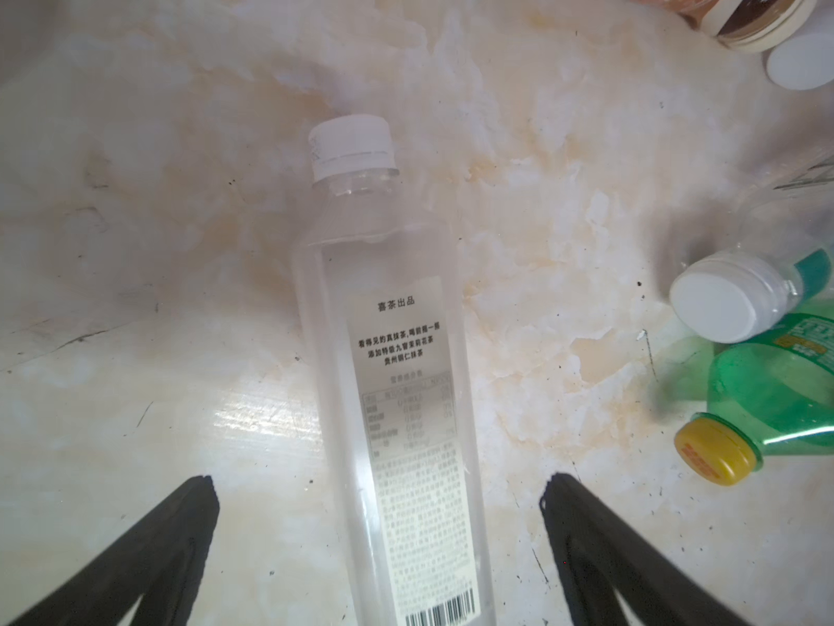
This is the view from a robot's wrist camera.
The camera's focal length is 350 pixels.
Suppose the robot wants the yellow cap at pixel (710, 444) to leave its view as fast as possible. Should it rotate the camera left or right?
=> left
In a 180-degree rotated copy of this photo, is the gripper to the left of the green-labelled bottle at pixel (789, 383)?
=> no
